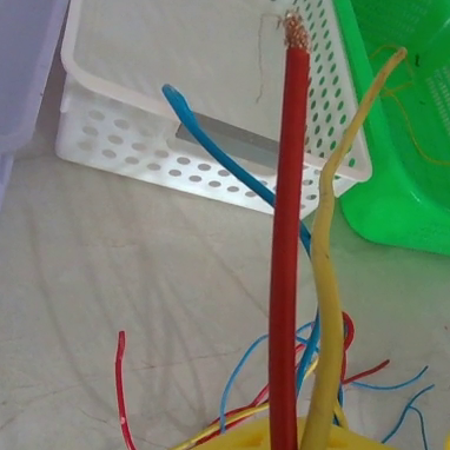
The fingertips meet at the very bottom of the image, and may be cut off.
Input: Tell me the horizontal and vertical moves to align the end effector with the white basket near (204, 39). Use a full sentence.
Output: The in-plane displacement between the gripper axis and the white basket near (204, 39) amounts to 2.9in to the left and 3.0in up.
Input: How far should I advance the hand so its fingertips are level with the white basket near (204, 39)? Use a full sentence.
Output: The white basket near (204, 39) lies ahead of the gripper tips, along the gripper axis, by 16.0in.
